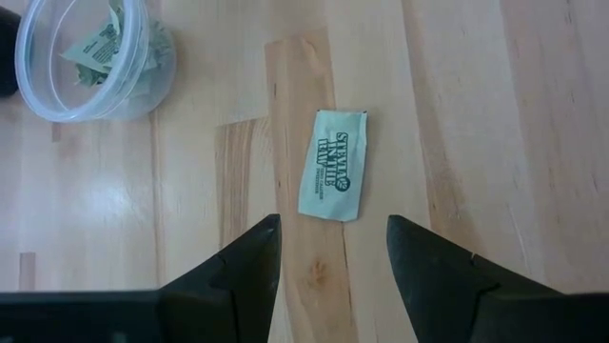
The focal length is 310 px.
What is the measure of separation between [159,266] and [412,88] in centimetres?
20.5

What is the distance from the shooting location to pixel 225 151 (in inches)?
8.11

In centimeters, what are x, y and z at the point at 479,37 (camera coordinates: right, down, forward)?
(8.8, -7.0, 15.6)

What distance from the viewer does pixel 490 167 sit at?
0.150 metres

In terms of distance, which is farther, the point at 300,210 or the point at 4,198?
the point at 4,198

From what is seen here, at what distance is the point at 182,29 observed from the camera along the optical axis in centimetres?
22.7

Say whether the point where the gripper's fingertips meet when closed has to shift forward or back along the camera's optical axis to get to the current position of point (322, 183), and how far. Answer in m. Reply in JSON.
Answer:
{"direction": "forward", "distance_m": 0.067}

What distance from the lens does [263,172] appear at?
0.195 metres

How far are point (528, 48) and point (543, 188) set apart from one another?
2.67 inches

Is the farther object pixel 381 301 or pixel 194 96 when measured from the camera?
pixel 194 96

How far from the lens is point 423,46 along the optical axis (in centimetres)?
16.5

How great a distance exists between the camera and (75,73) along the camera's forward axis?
0.223 m

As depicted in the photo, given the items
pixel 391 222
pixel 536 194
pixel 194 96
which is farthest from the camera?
pixel 194 96

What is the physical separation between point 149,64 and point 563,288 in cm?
25.4

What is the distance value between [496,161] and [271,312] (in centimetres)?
12.7

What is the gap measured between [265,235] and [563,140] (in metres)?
0.144

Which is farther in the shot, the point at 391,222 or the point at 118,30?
the point at 118,30

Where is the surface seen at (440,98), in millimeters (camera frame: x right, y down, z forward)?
(70, -40, 160)

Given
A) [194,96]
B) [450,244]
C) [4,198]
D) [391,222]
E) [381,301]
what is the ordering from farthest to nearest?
1. [4,198]
2. [194,96]
3. [381,301]
4. [391,222]
5. [450,244]

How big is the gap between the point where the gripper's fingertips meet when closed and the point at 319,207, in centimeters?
6.8

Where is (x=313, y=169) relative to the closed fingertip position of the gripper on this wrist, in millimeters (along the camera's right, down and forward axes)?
(-6, -22, 71)

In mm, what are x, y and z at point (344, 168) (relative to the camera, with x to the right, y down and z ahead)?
(21, -4, 173)

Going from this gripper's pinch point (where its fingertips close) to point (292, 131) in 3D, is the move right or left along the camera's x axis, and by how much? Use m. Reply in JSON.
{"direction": "left", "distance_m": 0.019}

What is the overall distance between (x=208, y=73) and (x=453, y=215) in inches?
7.08

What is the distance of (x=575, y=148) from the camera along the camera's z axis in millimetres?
138

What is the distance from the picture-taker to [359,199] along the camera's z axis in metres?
0.172

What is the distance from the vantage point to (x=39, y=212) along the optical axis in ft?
0.891
